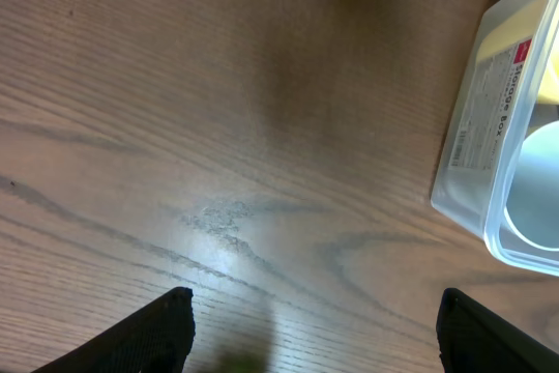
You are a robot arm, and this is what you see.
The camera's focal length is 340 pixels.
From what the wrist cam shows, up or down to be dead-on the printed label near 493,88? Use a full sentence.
To aim directly at the printed label near 493,88, the end effector must shift, in its own camera frame, up.
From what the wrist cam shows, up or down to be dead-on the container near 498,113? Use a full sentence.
To aim directly at the container near 498,113, the end effector must shift, in its own camera frame, up.
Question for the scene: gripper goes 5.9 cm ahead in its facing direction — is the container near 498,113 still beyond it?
Yes
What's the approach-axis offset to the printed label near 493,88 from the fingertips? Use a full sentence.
Counting only the direction the gripper points, the printed label near 493,88 is ahead of the jaw tips by 14.1 cm.
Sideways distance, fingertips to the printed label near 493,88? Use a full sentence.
To be in line with the printed label near 493,88, the fingertips should slide 11.3 cm right.
